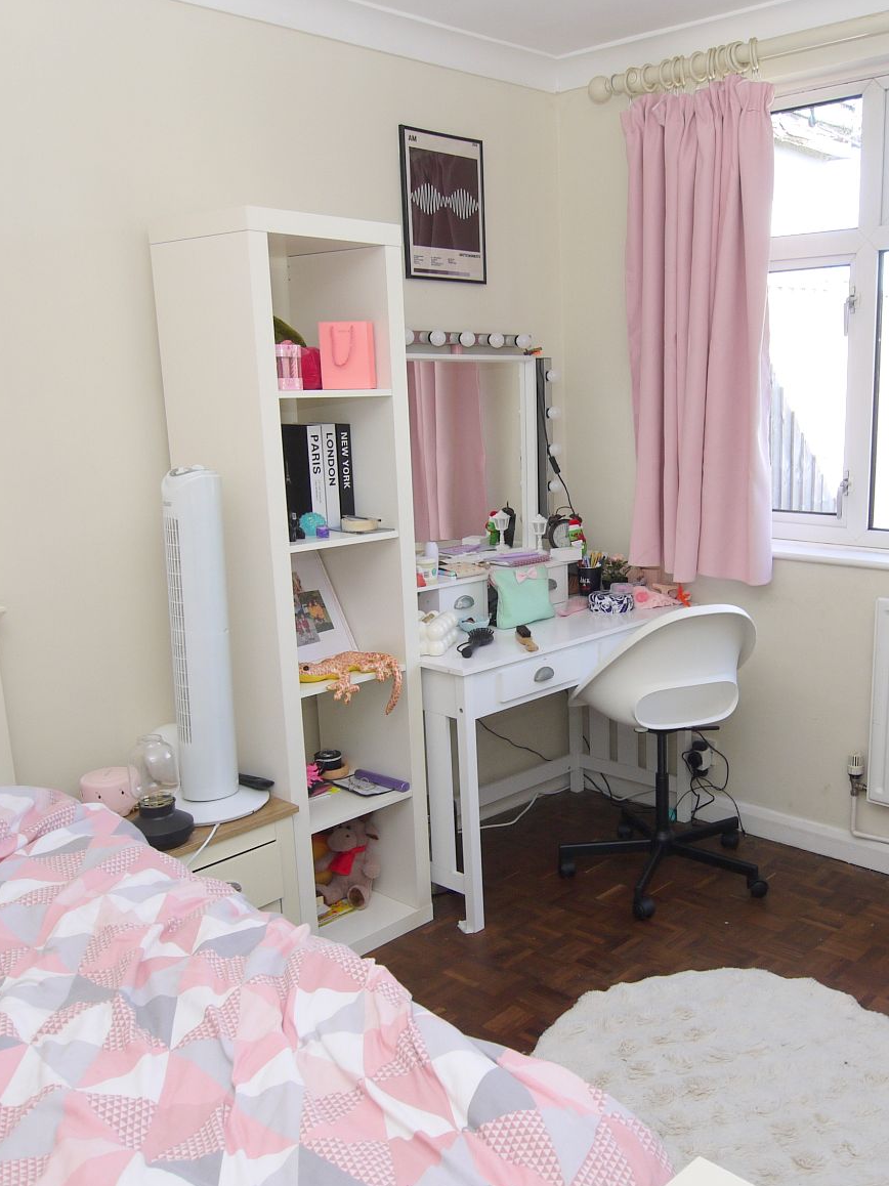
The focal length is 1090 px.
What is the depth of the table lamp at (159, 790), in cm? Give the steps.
Edges: (144, 735), (172, 850)
Physical span ≈ 26.6 cm
Span in pixels = sqrt((172 - 144)^2 + (850 - 735)^2) = 118 px
Distance from the camera = focal length * physical span / span in pixels = 1090 * 26.6 / 118 = 245.7 cm
